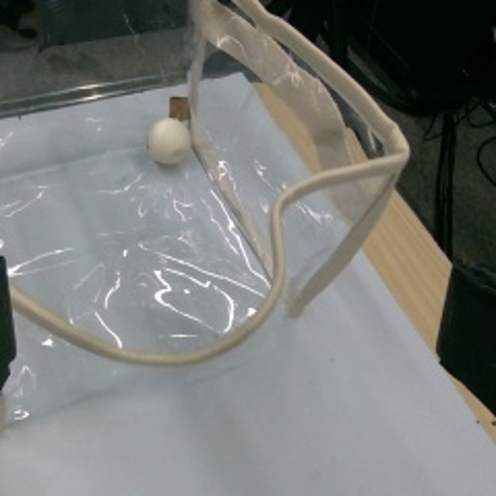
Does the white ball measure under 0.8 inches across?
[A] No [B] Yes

A

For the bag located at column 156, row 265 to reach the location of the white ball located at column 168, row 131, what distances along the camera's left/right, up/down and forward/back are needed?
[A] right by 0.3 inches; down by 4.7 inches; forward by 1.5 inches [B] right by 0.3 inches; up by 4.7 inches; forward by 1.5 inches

B

